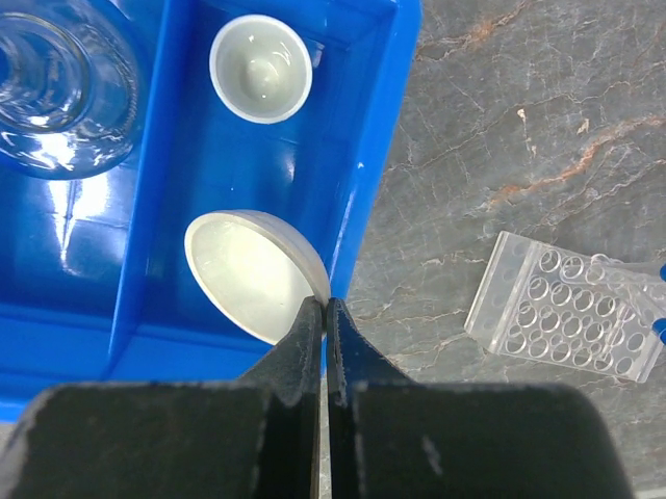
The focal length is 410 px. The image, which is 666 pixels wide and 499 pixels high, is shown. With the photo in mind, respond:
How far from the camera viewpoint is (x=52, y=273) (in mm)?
222

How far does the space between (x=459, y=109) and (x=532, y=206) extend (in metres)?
0.086

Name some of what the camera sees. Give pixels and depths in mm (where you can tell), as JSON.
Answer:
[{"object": "clear gridded well plate", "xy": [568, 309]}, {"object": "small white cup", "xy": [260, 69], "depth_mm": 184}, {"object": "shallow white dish", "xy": [250, 272], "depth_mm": 162}]

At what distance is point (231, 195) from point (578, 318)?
235 mm

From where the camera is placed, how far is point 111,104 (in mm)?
158

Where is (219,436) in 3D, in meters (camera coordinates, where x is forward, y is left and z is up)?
(0.032, 0.009, -0.015)

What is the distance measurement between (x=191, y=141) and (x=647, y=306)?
1.032 feet

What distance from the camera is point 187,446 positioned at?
0.032 m

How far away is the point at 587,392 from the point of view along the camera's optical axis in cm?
33.1

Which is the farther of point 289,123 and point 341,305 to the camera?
point 289,123

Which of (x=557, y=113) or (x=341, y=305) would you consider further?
(x=557, y=113)

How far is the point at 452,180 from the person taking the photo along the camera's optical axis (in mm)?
258

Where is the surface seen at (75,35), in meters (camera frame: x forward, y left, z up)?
(0.149, 0.094, 0.080)

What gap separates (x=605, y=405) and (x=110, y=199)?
402 mm

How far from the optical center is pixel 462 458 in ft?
0.102

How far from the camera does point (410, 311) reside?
0.277 metres

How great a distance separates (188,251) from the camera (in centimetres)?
15.6

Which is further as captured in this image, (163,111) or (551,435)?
(163,111)
